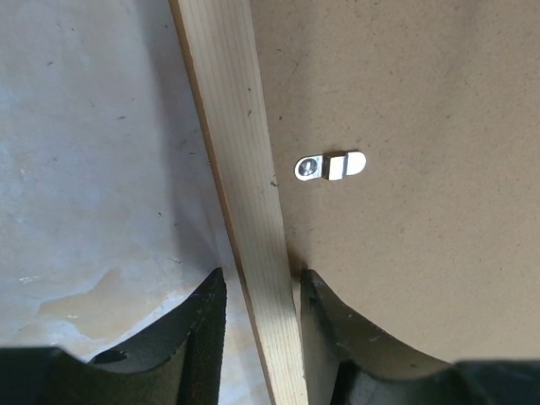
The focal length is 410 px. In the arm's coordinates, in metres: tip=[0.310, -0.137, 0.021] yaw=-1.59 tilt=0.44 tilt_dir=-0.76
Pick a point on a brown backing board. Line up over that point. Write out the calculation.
Brown backing board: pixel (481, 243)
Going straight down, the gripper lands at: (260, 273)
Gap right in the picture ≈ 0.106 m
Gap up in the picture ≈ -0.009 m, ignoring height (the point only appears above the landing spot because of the viewpoint)
Picture right, in the arm's axes = (cos(yaw), sin(yaw)) = (cos(-1.59), sin(-1.59)) = (-0.019, -1.000)
Picture up, in the arm's axes = (-sin(yaw), cos(yaw)) = (1.000, -0.019)
Move = gap right * picture right + gap up * picture up = 0.106 * (-0.019, -1.000) + (-0.009) * (1.000, -0.019) = (-0.011, -0.106) m
New position = tip + move = (0.310, -0.137) + (-0.011, -0.106) = (0.299, -0.243) m
Length of the move = sqrt((-0.011)^2 + (-0.106)^2) = 0.107 m
Lined up already (within 0.02 m)? 0.107 >= 0.02, so no
